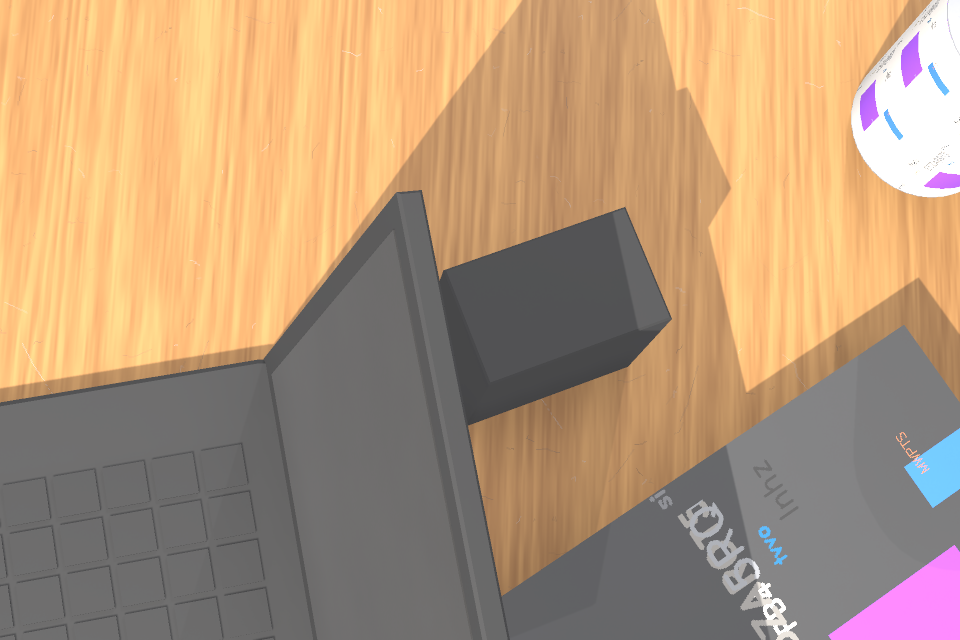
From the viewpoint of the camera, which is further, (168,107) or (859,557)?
(168,107)

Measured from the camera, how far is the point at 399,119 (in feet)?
2.436

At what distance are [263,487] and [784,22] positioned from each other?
30.5cm

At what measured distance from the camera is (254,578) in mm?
678

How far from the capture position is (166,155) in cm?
72.7

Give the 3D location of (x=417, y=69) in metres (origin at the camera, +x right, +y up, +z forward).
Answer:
(-0.027, 0.106, 0.749)

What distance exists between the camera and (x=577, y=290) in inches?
25.34

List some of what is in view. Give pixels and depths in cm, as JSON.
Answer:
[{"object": "box", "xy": [550, 313], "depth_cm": 64.1}]

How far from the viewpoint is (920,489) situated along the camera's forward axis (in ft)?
2.285

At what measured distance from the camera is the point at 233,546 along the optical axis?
680 millimetres

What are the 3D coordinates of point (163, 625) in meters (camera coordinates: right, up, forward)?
(-0.120, -0.116, 0.670)

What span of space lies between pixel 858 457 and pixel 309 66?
278 mm

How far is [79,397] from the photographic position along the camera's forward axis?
0.688 m

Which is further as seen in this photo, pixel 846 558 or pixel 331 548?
pixel 846 558

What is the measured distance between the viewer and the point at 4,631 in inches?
26.15

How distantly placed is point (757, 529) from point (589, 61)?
21.5 centimetres

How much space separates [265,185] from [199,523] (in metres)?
0.144

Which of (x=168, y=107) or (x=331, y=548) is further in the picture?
(x=168, y=107)
